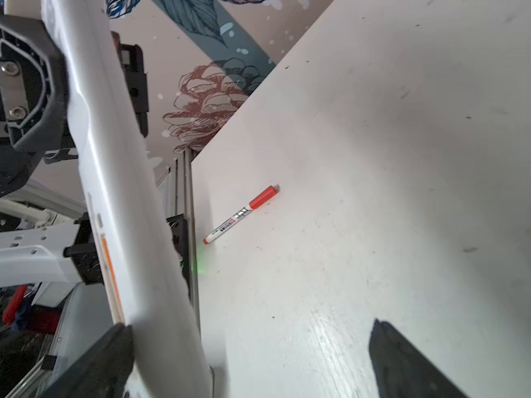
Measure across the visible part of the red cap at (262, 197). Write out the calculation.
Physical size ≈ 4.2 cm
Edge pixels: (251, 207), (276, 187)
Apparent size = sqrt((276 - 251)^2 + (207 - 187)^2) = 32 px
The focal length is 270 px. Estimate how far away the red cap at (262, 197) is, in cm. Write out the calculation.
Distance = focal length * physical size / apparent size = 270 * 4.2 / 32 = 35.4 cm
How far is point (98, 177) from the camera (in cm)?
10.0
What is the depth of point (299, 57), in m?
0.47
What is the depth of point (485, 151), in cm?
20.6
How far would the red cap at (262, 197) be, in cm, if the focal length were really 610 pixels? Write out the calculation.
Distance = focal length * physical size / apparent size = 610 * 4.2 / 32 = 80.1 cm
